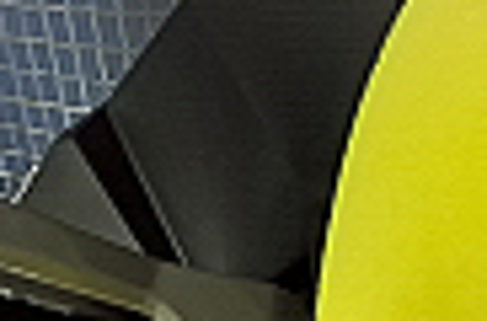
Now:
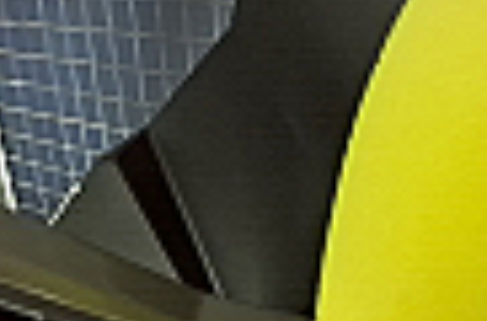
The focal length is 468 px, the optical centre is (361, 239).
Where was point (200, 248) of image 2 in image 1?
[162, 220]
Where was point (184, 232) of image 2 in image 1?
[147, 207]
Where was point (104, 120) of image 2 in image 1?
[63, 99]
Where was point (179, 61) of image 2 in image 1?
[140, 38]
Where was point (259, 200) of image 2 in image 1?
[220, 175]
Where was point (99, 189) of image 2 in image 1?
[60, 168]
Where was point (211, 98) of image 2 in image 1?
[168, 74]
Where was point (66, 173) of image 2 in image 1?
[29, 157]
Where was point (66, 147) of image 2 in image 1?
[29, 130]
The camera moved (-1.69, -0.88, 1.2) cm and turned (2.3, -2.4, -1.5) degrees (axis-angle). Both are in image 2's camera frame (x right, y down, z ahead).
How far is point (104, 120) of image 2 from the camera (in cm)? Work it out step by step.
Same point in image 1: (63, 99)
Lens distortion: small
With the camera's turn undone = (63, 99) rotated by (-2.3, 2.4, 1.5) degrees = (96, 115)
Disparity in x = 96 - 104 = -8 px, too small to triangulate
Depth ≈ 82.8 cm
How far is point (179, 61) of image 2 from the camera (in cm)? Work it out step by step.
Same point in image 1: (140, 38)
Lens distortion: small
With the camera's turn undone = (140, 38) rotated by (-2.3, 2.4, 1.5) degrees = (172, 58)
Disparity in x = 172 - 179 = -7 px, too small to triangulate
Depth ≈ 71.3 cm
